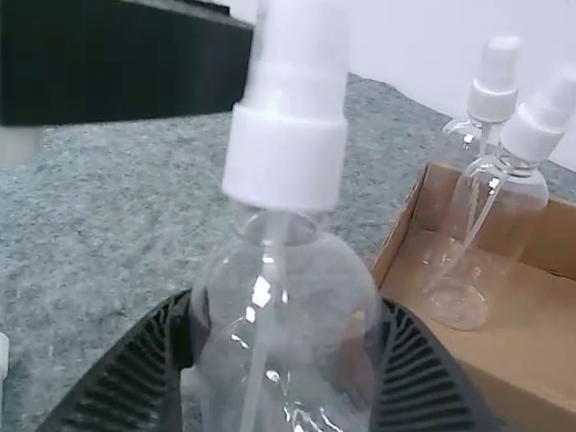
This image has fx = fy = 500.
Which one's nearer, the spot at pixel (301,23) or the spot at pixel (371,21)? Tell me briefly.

The spot at pixel (301,23).

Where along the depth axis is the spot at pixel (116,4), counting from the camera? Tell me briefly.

Somewhere near 0.090 metres.

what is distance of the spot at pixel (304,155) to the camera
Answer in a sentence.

It's roughly 0.102 metres from the lens.

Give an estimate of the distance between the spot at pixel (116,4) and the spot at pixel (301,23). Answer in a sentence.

They're about 0.035 metres apart.

